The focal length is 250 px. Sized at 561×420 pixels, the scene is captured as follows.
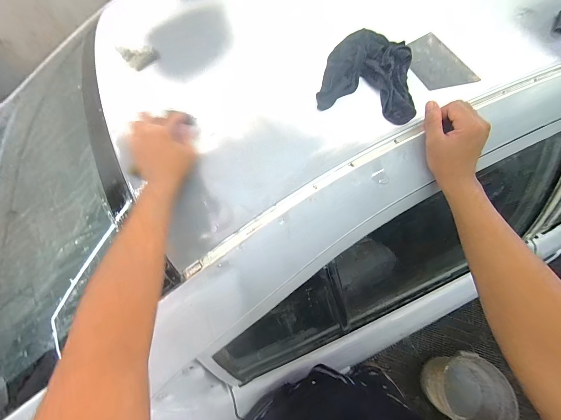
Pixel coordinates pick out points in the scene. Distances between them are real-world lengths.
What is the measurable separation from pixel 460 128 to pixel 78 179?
2.340ft

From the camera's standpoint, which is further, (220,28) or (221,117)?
(220,28)

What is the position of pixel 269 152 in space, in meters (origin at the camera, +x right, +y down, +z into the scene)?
(-0.019, -0.099, 0.421)

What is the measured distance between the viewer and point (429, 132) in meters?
0.370

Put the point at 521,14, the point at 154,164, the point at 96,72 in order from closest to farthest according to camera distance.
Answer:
the point at 154,164
the point at 521,14
the point at 96,72

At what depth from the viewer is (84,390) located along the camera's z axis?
0.641ft

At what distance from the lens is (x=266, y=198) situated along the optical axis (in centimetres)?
40.8

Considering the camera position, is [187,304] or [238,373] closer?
[187,304]

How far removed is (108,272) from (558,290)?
480 mm

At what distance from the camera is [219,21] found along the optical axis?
564 millimetres

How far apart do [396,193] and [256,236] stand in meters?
0.235

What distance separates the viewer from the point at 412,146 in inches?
15.64

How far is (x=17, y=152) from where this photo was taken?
982 mm

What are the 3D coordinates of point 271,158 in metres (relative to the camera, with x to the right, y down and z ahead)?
(-0.016, -0.088, 0.417)

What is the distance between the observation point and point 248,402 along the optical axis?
0.586 metres

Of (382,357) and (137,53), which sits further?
(382,357)

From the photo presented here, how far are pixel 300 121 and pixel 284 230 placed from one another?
0.617 ft

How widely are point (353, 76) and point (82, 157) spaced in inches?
23.30

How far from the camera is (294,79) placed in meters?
0.461

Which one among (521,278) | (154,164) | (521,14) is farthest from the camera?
(521,14)

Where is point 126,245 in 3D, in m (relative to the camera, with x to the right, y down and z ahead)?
(-0.187, 0.044, 0.298)

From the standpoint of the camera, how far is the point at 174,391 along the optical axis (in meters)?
0.507

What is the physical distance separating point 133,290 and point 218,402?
441 millimetres
